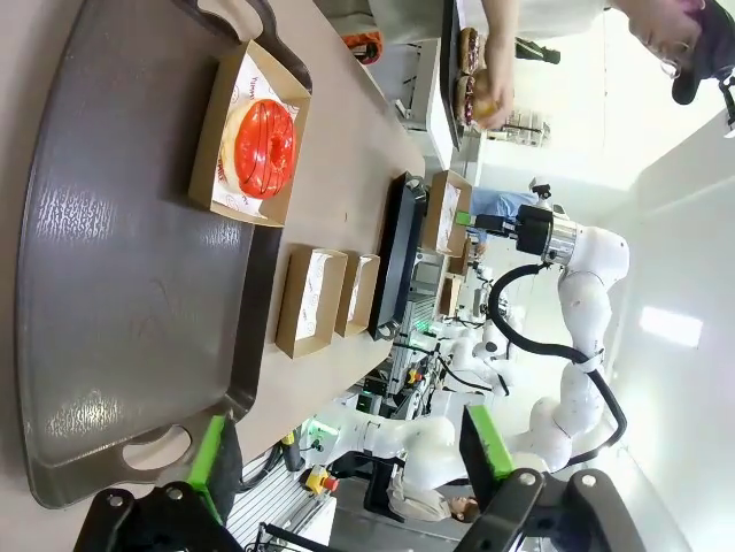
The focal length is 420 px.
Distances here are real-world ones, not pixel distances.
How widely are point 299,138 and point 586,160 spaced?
4.76 m

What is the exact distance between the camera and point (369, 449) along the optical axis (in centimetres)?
108.3

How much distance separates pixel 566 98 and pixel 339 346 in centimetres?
490.8

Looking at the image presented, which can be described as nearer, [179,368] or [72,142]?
[72,142]

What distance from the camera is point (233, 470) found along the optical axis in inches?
4.66

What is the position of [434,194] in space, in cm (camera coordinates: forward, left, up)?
(73.3, -13.5, 16.2)

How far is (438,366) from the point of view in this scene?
9.993 feet

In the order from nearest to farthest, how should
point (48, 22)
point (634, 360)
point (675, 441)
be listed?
point (48, 22), point (675, 441), point (634, 360)

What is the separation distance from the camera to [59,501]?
206 millimetres

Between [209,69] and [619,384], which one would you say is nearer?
[209,69]

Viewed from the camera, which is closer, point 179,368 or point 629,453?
point 179,368

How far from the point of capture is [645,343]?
3.06 m

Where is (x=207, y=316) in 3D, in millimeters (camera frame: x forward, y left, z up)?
(384, 148, -31)

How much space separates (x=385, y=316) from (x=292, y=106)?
675 millimetres

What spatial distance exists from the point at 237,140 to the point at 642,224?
452.3 cm

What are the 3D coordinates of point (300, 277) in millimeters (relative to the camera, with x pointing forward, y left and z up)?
(529, 77, 9)

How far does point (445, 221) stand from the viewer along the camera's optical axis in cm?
75.1

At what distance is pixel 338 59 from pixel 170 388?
48.4cm

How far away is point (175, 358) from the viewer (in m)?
0.35

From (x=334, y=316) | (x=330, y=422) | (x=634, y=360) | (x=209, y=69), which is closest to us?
(x=209, y=69)

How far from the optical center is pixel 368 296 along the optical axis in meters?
0.84

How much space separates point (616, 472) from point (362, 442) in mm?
3093

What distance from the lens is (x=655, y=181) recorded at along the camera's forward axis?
131.98 inches
